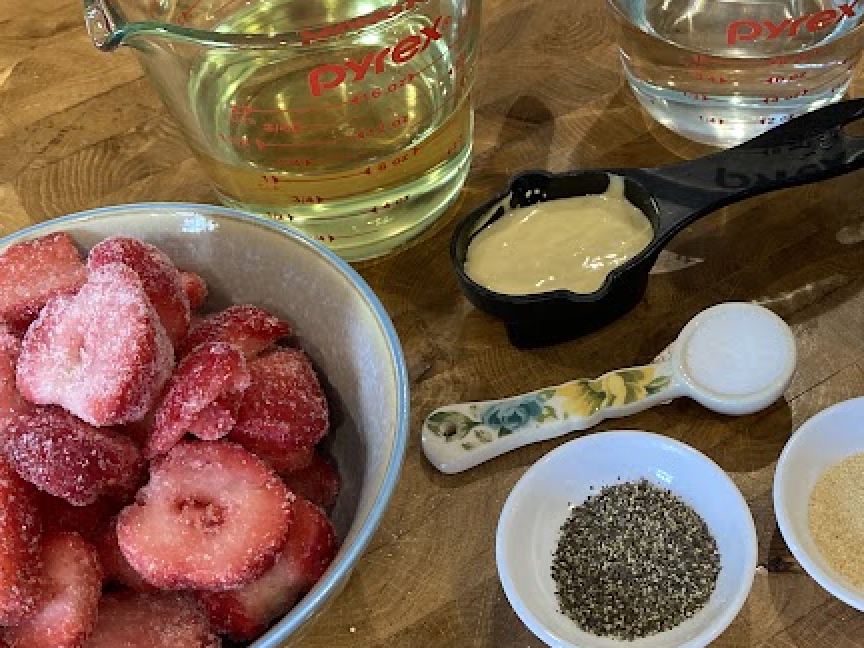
(1) Longest side of the white ceramic spoon at x=693, y=367 — how long? Tell me briefly.
Solution: The estimate for the length of the white ceramic spoon at x=693, y=367 is 101 millimeters.
